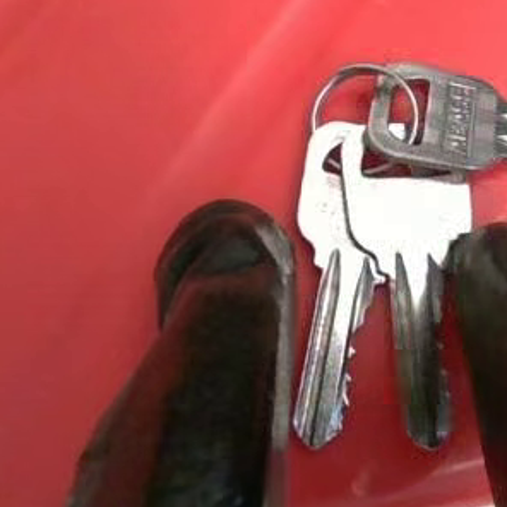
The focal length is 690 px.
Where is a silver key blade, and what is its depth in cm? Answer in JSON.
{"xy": [350, 276], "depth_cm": 10.4}
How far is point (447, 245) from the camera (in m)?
0.10
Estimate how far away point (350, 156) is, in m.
0.11
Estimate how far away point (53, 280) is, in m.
0.11
